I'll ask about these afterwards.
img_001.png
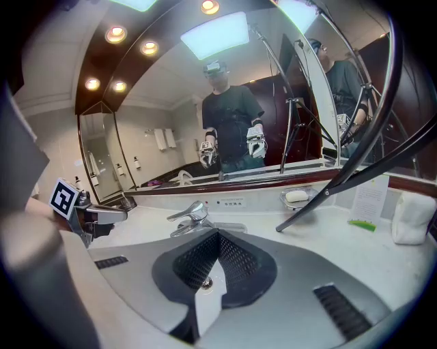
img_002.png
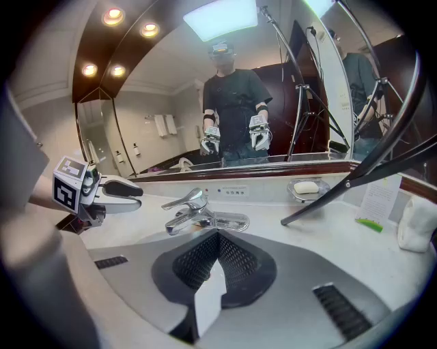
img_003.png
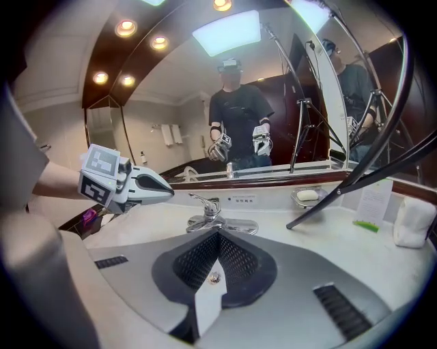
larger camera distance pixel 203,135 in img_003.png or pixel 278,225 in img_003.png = pixel 203,135 in img_003.png
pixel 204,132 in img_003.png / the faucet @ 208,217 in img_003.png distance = 71.4 inches
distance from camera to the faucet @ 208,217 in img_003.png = 11.7 inches
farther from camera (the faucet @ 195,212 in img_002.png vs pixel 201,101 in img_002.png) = pixel 201,101 in img_002.png
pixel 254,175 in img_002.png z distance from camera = 11.4 inches
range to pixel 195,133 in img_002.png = 71.3 inches
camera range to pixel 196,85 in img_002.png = 56.6 inches
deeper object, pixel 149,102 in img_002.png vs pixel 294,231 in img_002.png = pixel 149,102 in img_002.png
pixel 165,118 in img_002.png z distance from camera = 58.7 inches
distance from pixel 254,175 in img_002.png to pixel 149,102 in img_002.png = 77.8 inches
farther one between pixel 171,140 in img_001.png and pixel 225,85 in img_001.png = pixel 171,140 in img_001.png
